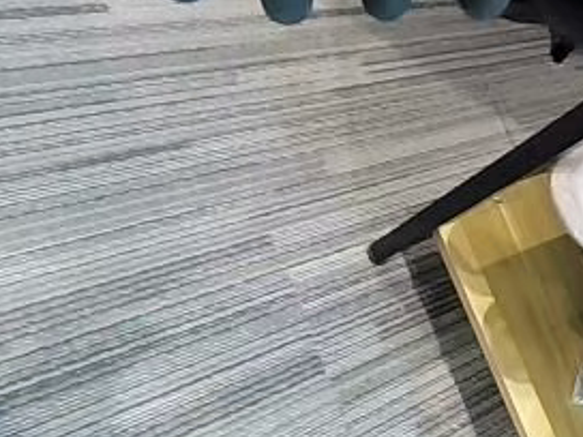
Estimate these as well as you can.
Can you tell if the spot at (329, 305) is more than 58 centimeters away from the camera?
yes
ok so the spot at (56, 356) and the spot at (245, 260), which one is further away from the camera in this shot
the spot at (245, 260)
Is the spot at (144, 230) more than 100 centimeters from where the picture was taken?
no
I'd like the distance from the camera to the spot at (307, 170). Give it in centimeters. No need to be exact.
78 centimeters
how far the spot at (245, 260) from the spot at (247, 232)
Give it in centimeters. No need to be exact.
3 centimeters
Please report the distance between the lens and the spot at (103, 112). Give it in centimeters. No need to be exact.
71 centimeters
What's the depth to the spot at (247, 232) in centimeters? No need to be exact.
72 centimeters
